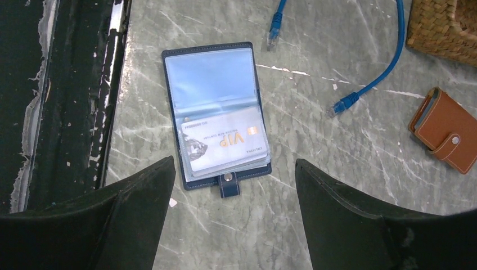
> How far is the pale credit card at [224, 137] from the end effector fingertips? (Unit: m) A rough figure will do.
Around 0.12 m to the pale credit card at [224, 137].
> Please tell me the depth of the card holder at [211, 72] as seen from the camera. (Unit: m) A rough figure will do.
The camera is 0.27 m from the card holder at [211, 72].
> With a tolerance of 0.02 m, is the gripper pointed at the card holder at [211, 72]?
no
